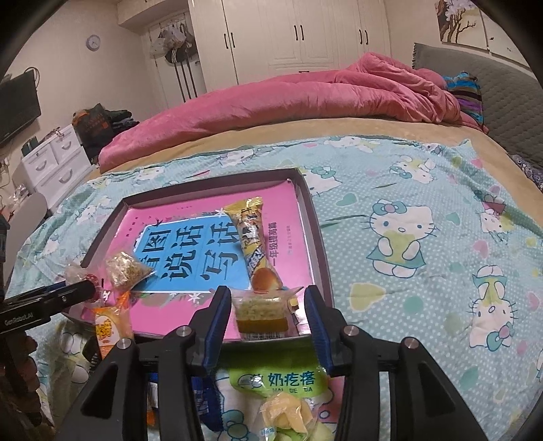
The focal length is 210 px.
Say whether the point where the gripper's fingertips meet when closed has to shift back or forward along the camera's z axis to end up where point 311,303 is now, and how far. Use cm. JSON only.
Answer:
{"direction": "back", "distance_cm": 2.7}

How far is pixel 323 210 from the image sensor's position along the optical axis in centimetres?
25.8

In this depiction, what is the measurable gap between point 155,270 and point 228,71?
262.6cm

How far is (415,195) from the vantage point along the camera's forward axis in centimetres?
24.6

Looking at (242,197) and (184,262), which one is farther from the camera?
(242,197)

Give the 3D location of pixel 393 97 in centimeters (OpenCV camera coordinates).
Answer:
(45.1, -50.9, 53.0)

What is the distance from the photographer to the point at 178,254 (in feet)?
0.753

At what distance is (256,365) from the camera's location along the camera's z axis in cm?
14.1

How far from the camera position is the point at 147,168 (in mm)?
443

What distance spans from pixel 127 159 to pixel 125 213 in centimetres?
37.1

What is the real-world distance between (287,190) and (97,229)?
0.354 metres

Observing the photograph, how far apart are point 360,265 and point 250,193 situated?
0.179 metres

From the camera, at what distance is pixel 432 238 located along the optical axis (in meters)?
0.191

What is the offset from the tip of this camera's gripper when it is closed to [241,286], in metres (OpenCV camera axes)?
(-0.028, 0.010, 0.064)

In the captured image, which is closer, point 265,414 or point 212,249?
point 265,414

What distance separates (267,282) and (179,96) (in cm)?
353.3

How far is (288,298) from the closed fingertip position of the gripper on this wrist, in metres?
0.021

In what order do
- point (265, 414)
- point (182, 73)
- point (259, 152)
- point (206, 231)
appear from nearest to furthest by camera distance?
point (265, 414), point (206, 231), point (259, 152), point (182, 73)

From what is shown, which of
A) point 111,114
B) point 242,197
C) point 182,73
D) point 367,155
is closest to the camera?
point 242,197

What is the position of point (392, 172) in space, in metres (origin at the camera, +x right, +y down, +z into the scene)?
(0.205, -0.109, 0.292)

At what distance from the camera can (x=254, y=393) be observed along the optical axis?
0.404ft

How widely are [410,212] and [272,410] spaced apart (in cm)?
26.2

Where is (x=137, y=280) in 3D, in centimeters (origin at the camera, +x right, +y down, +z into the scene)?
(-14.5, 4.8, 19.3)

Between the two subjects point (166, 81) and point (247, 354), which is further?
point (166, 81)

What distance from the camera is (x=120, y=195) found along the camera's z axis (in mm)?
373

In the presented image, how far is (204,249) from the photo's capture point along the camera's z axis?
231 millimetres

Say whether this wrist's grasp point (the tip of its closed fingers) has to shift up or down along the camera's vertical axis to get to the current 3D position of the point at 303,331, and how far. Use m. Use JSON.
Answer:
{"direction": "down", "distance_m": 0.032}
